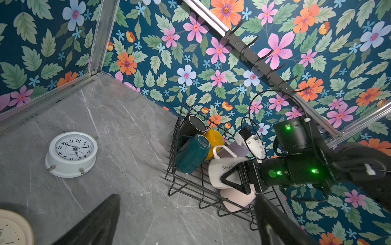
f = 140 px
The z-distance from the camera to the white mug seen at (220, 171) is 38.6 cm.
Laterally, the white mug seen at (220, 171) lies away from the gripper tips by 9.5 cm right.
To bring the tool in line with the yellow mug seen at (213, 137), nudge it right.
